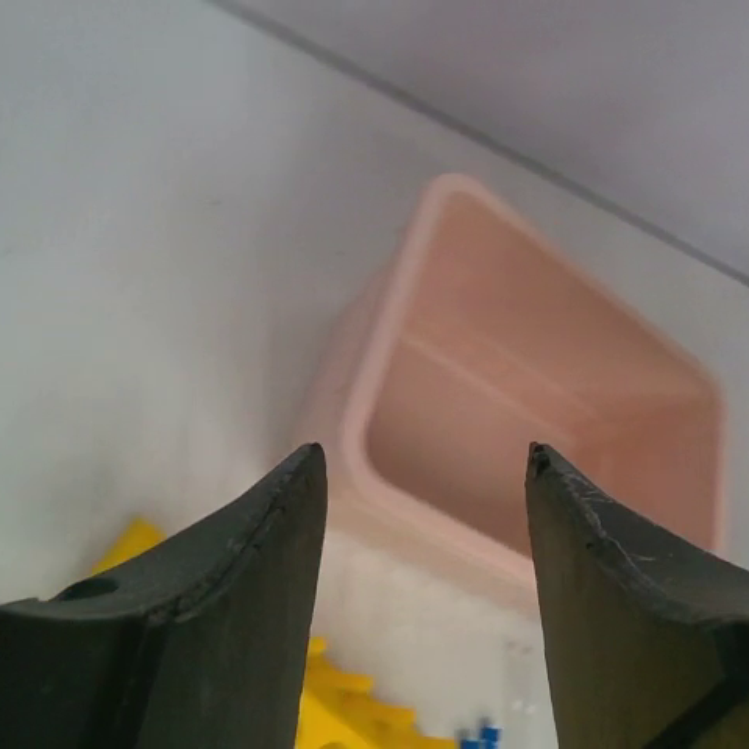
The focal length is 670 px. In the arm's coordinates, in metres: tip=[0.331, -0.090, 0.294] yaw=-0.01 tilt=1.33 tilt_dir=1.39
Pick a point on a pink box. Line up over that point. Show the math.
Pink box: at (490, 358)
Spot straight below the gripper: (128, 575)
Error right in the picture: about 0.236 m
Error up in the picture: about 0.177 m
Picture right, in the arm's axes = (cos(yaw), sin(yaw)) = (cos(-0.01), sin(-0.01)) = (1.000, -0.010)
Picture up, in the arm's axes = (-sin(yaw), cos(yaw)) = (0.010, 1.000)
Move = error right * picture right + error up * picture up = 0.236 * (1.000, -0.010) + 0.177 * (0.010, 1.000) = (0.238, 0.175) m
Target = tip + move = (0.331, -0.090) + (0.238, 0.175) = (0.569, 0.085) m
Distance to move = sqrt(0.238^2 + 0.175^2) = 0.295 m
Lined up before moving (within 0.02 m)? 0.295 >= 0.02, so no
